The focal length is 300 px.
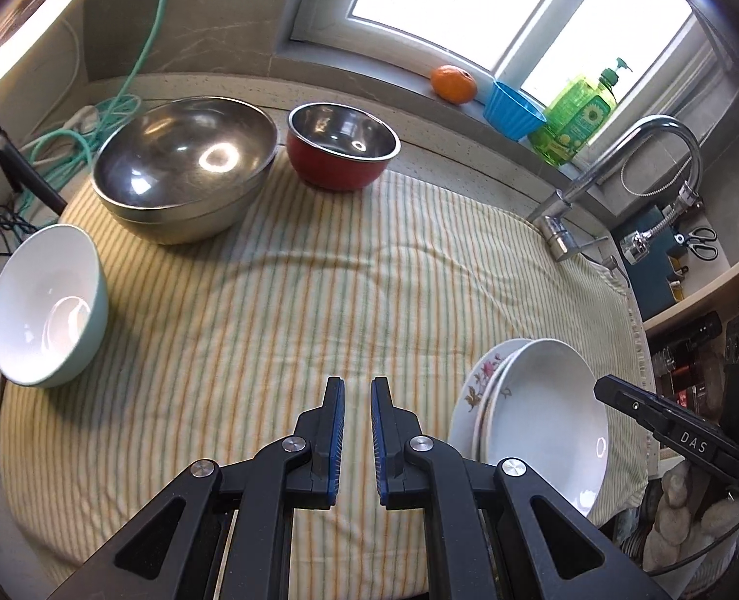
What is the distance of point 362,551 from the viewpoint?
0.506 feet

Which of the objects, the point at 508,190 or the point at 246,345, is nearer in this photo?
the point at 246,345

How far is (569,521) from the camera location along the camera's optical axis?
0.139ft

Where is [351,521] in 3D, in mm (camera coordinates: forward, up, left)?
(162, -150, 11)

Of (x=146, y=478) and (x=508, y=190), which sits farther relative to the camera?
(x=508, y=190)

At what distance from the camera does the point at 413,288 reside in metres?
0.257

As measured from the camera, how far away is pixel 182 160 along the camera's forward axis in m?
0.193

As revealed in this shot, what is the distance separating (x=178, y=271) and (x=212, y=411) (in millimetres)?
106

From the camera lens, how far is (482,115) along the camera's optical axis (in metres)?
0.423

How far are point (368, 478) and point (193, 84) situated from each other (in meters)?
0.536

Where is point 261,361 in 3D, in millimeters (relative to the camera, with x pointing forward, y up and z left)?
(191, -42, 73)

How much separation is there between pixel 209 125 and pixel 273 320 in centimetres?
18.0

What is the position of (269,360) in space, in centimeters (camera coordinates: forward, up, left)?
(19.3, -4.1, 6.8)

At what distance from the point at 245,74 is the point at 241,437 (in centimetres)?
46.1

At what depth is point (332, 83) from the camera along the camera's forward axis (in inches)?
13.88

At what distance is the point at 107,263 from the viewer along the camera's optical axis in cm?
16.9

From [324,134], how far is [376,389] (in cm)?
27.7

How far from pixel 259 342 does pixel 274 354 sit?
0.53 inches

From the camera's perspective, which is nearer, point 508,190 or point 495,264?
point 495,264

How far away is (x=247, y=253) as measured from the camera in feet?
0.706

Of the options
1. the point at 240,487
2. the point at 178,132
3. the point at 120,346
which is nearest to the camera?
the point at 240,487

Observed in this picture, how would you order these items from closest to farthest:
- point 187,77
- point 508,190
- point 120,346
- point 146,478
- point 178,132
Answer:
1. point 146,478
2. point 120,346
3. point 178,132
4. point 187,77
5. point 508,190

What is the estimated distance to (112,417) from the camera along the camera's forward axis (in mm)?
133
